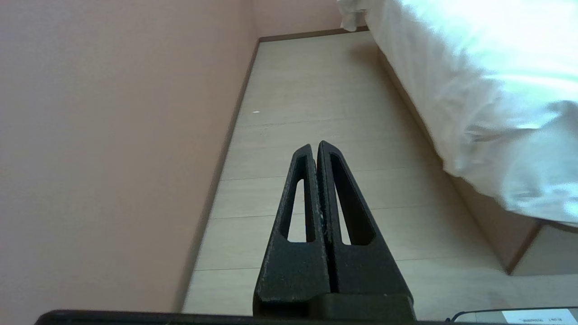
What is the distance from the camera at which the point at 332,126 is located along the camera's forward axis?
137.0cm

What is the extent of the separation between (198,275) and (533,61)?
90.8cm

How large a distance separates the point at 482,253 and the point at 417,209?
0.696 feet

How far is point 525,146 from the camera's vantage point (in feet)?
1.56

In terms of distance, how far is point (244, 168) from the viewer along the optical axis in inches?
47.55

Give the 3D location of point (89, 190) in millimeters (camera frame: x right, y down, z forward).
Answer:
(-345, 40, 505)

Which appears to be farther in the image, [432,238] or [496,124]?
[432,238]

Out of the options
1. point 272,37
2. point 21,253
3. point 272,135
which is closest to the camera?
point 21,253

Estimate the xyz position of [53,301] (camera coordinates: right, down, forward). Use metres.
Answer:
(-0.340, 0.194, 0.422)

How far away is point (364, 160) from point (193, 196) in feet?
2.15

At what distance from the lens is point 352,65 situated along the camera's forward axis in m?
1.86

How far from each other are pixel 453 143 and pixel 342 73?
1.32 meters

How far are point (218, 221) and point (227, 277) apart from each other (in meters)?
0.22

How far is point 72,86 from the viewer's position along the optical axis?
1.588 feet

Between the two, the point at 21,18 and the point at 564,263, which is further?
the point at 564,263

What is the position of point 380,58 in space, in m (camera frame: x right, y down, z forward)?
(0.572, -0.678, 1.831)

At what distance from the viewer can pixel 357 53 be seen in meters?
1.99

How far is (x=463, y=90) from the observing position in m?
0.55

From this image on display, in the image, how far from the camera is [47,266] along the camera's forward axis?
1.361ft

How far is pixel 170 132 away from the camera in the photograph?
81.5 cm

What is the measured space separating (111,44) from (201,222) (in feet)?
1.88

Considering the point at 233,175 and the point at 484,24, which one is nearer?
the point at 484,24

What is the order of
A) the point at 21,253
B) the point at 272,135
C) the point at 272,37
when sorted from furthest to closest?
1. the point at 272,37
2. the point at 272,135
3. the point at 21,253
